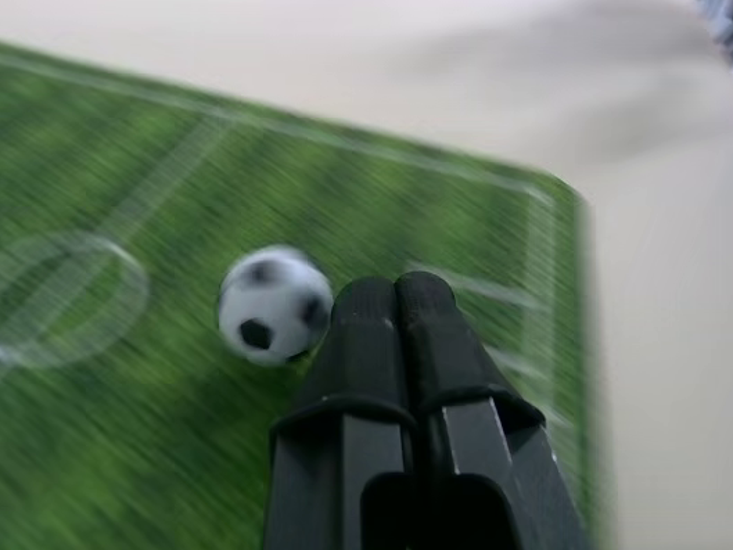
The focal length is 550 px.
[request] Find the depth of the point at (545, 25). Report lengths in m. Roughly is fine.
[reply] 0.28 meters
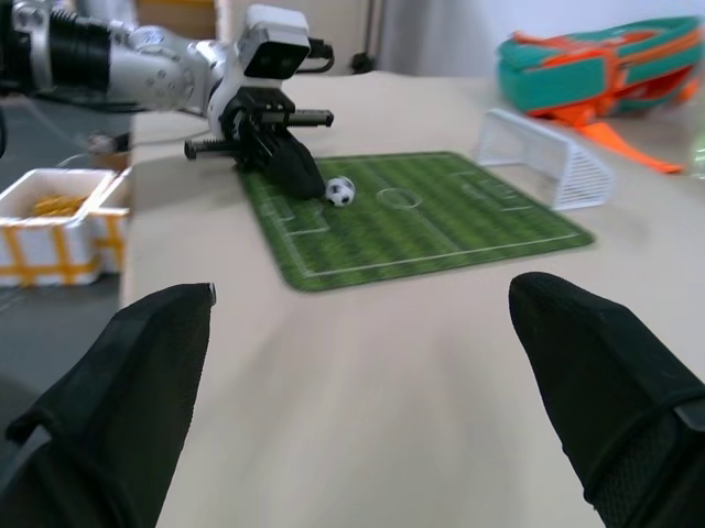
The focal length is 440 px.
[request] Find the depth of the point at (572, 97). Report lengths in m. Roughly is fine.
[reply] 0.60 meters
